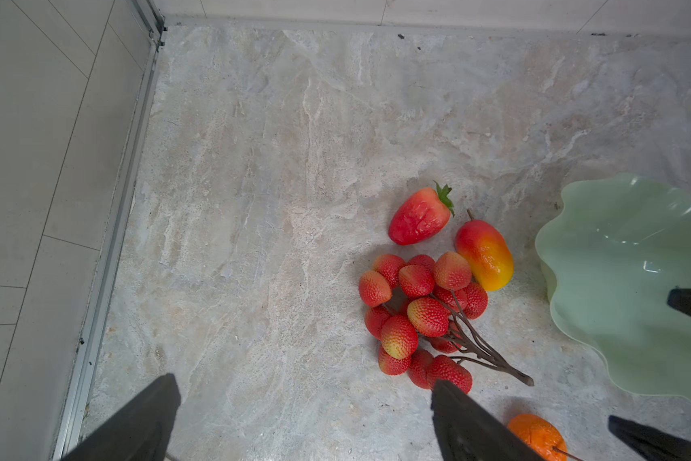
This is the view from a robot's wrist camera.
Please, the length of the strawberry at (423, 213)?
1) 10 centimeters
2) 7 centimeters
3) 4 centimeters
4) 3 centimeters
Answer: 1
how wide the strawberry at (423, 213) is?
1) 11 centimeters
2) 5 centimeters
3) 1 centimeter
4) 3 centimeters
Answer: 2
